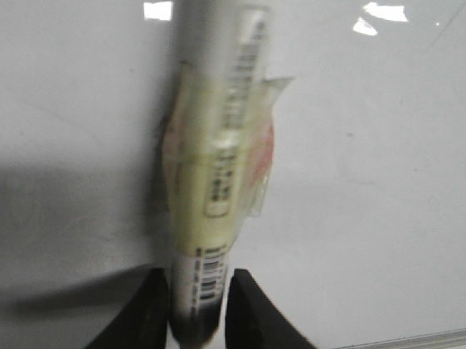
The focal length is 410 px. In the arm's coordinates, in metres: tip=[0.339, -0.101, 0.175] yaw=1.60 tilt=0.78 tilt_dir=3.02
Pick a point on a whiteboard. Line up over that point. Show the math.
Whiteboard: pixel (54, 99)
Spot straight below the gripper: (199, 298)
Error right in the picture ≈ -0.042 m
Error up in the picture ≈ 0.039 m
Picture right, in the arm's axes = (cos(yaw), sin(yaw)) = (cos(1.60), sin(1.60)) = (-0.029, 1.000)
Picture up, in the arm's axes = (-sin(yaw), cos(yaw)) = (-1.000, -0.029)
Move = error right · picture right + error up · picture up = -0.042 · (-0.029, 1.000) + 0.039 · (-1.000, -0.029) = (-0.038, -0.043) m
Target = tip + move = (0.339, -0.101) + (-0.038, -0.043) = (0.301, -0.144) m
Length of the move = √((-0.038)² + (-0.043)²) = 0.057 m
Lined up already (within 0.02 m)? 0.057 ≥ 0.02, so no
